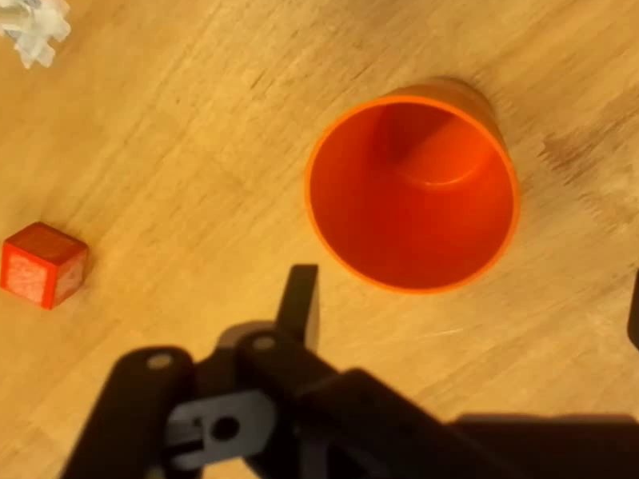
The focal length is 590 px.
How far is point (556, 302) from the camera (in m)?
0.306
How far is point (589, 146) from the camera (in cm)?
26.9
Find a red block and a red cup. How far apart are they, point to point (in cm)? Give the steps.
Red block: pixel (42, 253), depth ≈ 34.8 cm
Red cup: pixel (412, 196), depth ≈ 28.6 cm
Offset across the image ≈ 21.6 cm
Depth offset = 34.8 - 28.6 = 6.2 cm
Straight-line distance = √(offset across the image² + depth offset²) = √(21.6² + 6.2²) = 22.5 cm
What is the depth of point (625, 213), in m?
0.278
